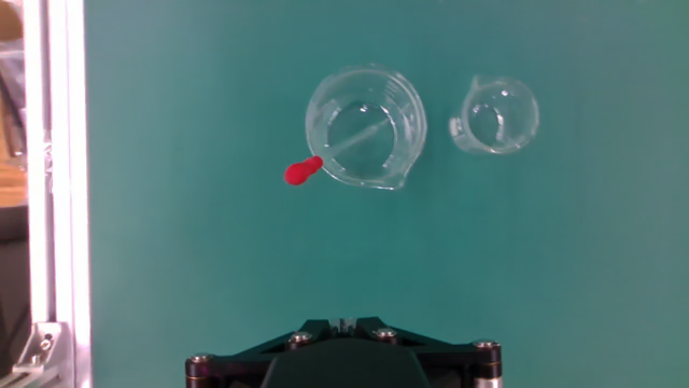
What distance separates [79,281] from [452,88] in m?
0.398

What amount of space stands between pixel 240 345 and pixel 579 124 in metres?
0.383

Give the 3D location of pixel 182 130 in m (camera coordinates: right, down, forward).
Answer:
(-0.157, -0.066, 0.460)

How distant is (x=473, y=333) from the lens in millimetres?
465

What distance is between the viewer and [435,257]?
463mm

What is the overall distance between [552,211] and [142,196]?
15.28 inches

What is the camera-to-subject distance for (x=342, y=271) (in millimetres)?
465

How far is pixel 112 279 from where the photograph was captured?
467 millimetres

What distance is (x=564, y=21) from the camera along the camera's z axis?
45.2 cm

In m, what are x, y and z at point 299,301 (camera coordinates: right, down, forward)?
(-0.047, 0.096, 0.466)

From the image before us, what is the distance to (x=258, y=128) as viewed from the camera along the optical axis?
459 mm

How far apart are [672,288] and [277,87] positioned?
41.9 cm

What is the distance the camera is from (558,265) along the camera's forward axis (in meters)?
0.461

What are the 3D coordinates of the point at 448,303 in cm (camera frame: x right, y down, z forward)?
(9.5, 9.8, 46.5)

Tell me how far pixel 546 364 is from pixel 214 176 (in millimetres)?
363

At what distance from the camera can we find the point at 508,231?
0.461 meters

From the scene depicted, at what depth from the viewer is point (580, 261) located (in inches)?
18.15

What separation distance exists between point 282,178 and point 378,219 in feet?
0.325
